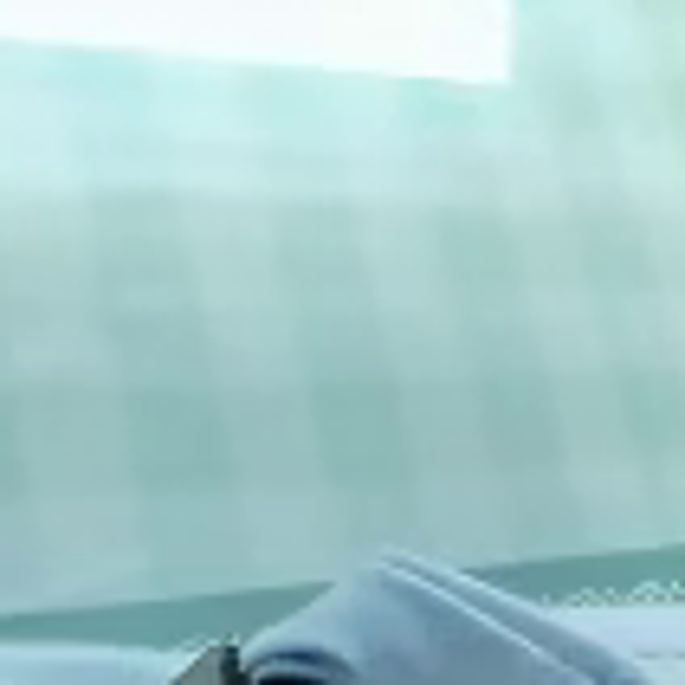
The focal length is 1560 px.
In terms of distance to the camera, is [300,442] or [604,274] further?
[604,274]

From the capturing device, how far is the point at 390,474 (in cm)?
59.8

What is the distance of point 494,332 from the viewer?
0.66m

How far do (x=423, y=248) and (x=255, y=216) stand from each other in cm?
7.9

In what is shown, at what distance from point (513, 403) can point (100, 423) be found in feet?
0.61

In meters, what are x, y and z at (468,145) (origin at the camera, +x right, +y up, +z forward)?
(0.055, 0.086, 0.696)

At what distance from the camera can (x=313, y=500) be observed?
57.4 cm

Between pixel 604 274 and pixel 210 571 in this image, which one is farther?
pixel 604 274

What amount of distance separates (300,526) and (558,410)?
5.73 inches

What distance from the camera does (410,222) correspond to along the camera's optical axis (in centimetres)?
66.0

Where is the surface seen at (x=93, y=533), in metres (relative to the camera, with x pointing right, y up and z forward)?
(-0.084, -0.065, 0.522)

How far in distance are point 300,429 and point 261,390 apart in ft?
0.07

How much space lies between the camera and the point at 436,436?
2.027ft

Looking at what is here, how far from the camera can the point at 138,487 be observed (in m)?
0.54

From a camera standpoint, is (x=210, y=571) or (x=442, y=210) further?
(x=442, y=210)

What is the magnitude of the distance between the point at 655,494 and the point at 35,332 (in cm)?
27.9

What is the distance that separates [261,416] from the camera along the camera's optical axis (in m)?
0.58

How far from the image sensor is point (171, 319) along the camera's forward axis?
0.58 m

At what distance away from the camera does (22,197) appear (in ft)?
1.86

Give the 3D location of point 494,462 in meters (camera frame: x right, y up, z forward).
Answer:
(0.061, -0.048, 0.627)
